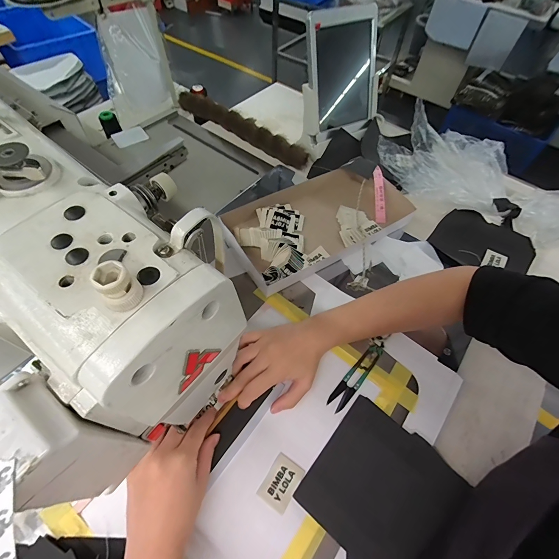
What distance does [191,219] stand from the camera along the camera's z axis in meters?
0.20

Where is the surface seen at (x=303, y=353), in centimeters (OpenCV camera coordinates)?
(3.0, 9.2, 38.1)

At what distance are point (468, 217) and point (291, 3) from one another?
2.02 meters

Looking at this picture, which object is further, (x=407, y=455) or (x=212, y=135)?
(x=212, y=135)

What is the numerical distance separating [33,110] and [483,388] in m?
0.84

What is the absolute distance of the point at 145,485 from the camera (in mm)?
282

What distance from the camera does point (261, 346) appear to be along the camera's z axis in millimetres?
377

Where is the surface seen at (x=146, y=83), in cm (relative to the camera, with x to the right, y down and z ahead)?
(-35.2, -51.8, 80.7)

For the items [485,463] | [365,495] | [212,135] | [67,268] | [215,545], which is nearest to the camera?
[67,268]

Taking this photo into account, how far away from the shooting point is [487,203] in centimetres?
57.2

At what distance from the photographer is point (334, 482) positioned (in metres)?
0.35

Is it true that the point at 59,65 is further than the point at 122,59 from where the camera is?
Yes

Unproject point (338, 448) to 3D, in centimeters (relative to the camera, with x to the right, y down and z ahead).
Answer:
(7.1, 20.4, 36.8)

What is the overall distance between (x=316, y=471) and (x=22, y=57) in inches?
73.45

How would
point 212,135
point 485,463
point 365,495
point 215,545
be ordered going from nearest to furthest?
point 215,545 → point 365,495 → point 485,463 → point 212,135

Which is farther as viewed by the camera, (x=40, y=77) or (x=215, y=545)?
(x=40, y=77)

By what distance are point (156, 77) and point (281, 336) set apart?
0.81 meters

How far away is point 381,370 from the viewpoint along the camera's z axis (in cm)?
41.3

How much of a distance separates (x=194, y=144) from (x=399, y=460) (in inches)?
25.64

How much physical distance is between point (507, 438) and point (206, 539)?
1.286 ft

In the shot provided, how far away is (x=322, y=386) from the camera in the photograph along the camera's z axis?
39.7cm

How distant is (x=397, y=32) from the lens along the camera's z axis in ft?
5.94

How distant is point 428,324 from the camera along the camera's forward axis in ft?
1.30
